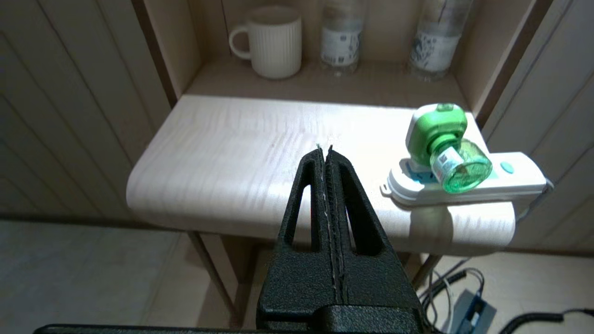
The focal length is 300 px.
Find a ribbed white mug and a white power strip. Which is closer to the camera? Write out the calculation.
Ribbed white mug: pixel (267, 59), depth ≈ 50.9 cm
White power strip: pixel (516, 180), depth ≈ 32.8 cm
Depths: 32.8 < 50.9
Closer to the camera: white power strip
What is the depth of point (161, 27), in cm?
42.7
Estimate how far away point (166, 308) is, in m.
0.978
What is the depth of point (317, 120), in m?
0.456
